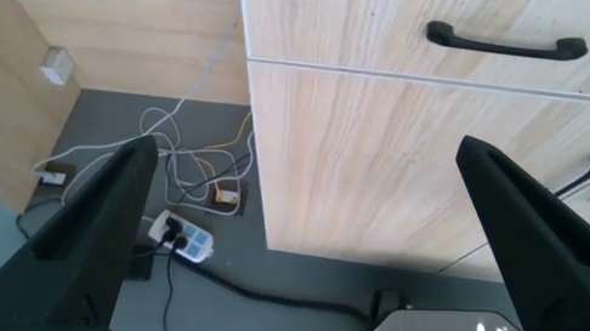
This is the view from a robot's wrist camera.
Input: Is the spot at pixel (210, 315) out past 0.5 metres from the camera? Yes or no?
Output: Yes.
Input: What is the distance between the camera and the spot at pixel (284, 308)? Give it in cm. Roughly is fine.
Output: The camera is 97 centimetres from the spot at pixel (284, 308).
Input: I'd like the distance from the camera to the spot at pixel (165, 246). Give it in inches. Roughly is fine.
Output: The camera is 40 inches from the spot at pixel (165, 246).
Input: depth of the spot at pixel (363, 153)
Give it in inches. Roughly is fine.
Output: Somewhere near 21 inches.
